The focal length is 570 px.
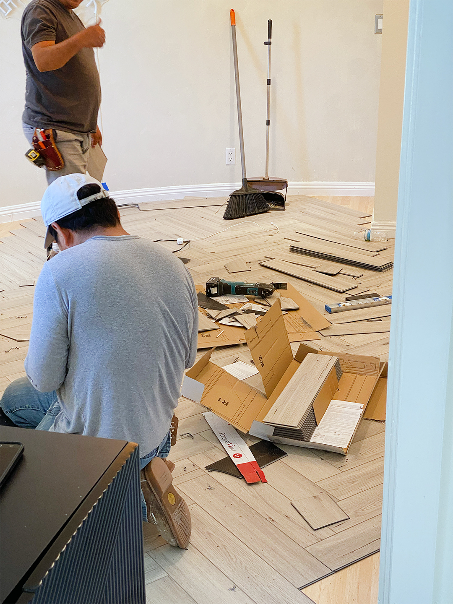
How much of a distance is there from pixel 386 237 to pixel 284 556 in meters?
2.95

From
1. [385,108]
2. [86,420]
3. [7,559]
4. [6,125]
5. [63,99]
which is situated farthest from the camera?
[6,125]

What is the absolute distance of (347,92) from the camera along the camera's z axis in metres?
4.91

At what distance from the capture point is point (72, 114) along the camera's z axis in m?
2.78

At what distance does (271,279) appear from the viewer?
3264 mm

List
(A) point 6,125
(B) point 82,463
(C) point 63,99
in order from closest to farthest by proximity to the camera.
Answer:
(B) point 82,463
(C) point 63,99
(A) point 6,125

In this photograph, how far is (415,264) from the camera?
0.69 meters

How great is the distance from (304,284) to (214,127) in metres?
2.39

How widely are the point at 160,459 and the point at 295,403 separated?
1.87 feet

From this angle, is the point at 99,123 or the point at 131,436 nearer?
the point at 131,436

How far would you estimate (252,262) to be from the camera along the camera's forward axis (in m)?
3.56

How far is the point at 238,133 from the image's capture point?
5.09 metres

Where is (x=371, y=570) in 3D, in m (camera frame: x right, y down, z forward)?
(0.34, 0.63, 1.34)

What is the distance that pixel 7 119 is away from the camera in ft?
14.3

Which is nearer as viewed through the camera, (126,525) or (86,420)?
(126,525)

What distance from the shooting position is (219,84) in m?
4.92

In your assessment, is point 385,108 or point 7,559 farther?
point 385,108

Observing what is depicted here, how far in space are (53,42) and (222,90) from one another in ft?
8.63

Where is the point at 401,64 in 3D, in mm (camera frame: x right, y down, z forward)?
(1079, -1462, 3504)

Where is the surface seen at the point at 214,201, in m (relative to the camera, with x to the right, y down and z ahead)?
(-0.10, -0.90, 5.07)

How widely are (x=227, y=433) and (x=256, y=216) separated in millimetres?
2898

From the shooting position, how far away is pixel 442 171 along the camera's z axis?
65cm

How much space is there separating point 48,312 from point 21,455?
0.53 m
